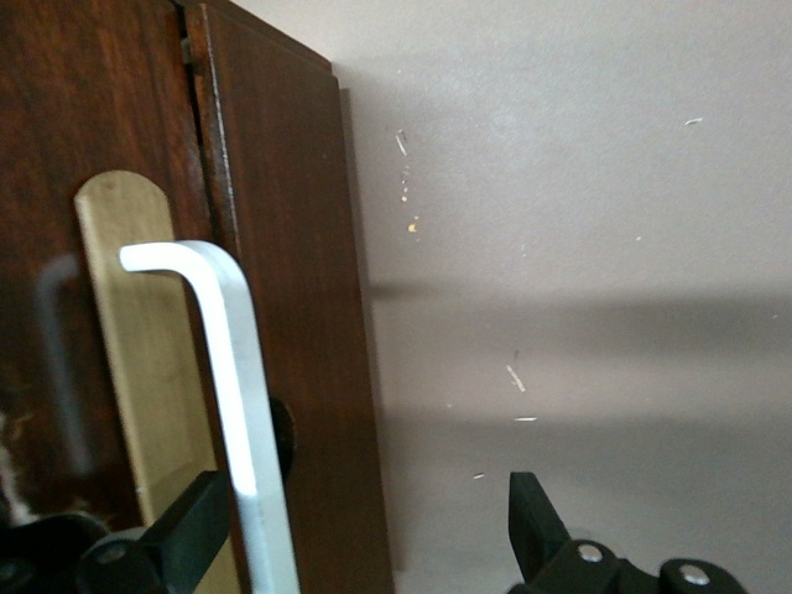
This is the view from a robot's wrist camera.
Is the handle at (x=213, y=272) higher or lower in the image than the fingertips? higher
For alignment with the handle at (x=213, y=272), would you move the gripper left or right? left
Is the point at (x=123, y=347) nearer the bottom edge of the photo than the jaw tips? no
